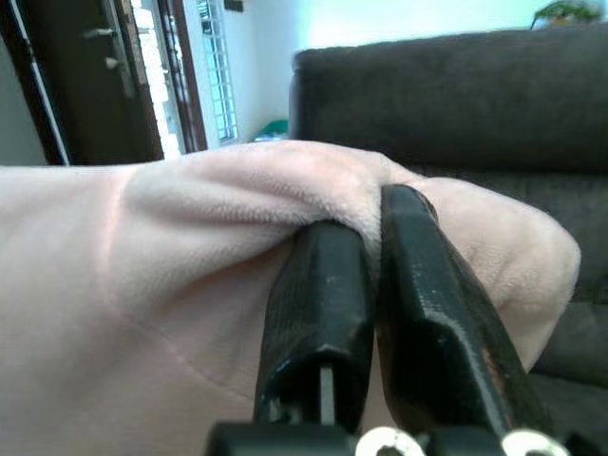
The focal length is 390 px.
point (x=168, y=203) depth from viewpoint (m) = 0.084
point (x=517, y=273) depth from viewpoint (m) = 0.085
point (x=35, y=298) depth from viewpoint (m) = 0.096
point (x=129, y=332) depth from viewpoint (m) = 0.087
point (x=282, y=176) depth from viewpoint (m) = 0.074
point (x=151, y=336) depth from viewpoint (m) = 0.086
